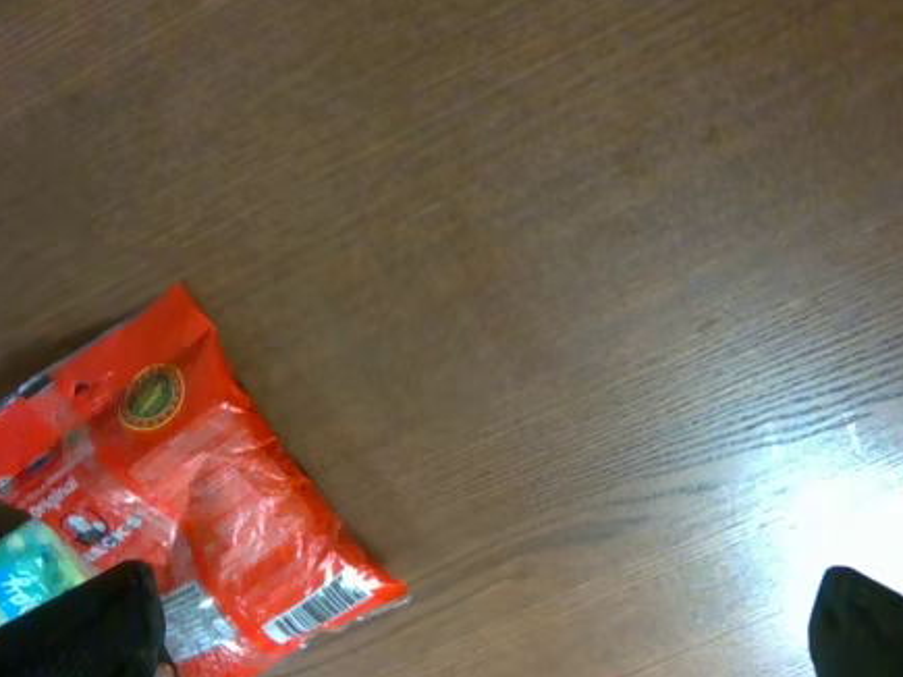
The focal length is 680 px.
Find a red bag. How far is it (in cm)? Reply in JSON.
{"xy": [169, 503], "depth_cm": 27.0}
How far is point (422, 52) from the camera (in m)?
0.27
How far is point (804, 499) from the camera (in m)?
0.31
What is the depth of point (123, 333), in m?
0.28
